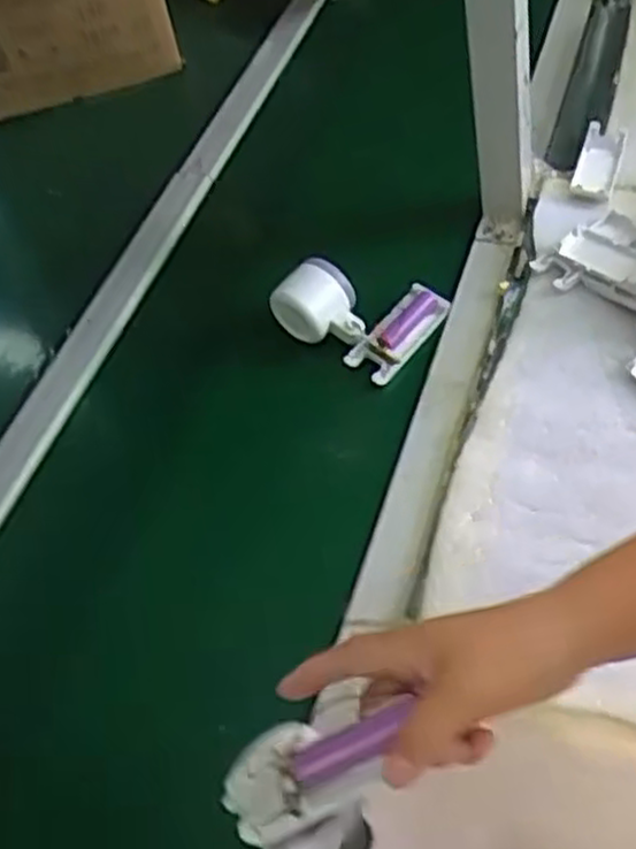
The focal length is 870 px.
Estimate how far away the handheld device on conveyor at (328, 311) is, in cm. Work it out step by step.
Opposite edges: (290, 272), (421, 347)
True size ≈ 13.2 cm
Apparent size = √((421 - 290)² + (347 - 272)²) = 151 px
Depth = focal length × true size / apparent size = 870 × 13.2 / 151 = 76.1 cm
